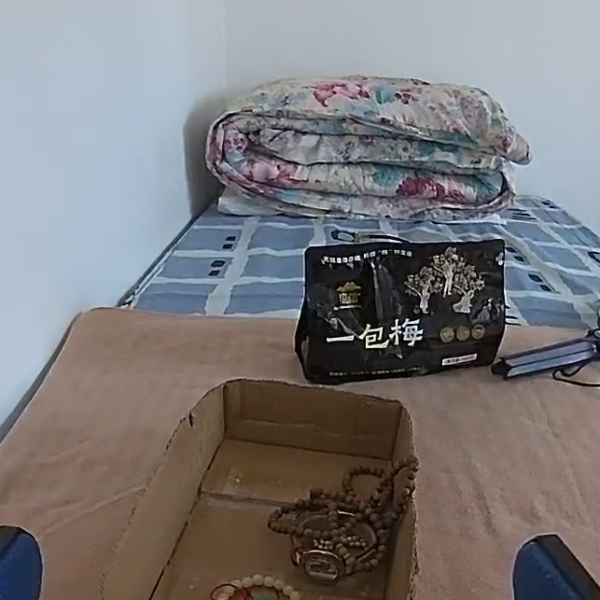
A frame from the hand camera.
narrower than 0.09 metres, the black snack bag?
no
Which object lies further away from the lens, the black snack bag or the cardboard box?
black snack bag
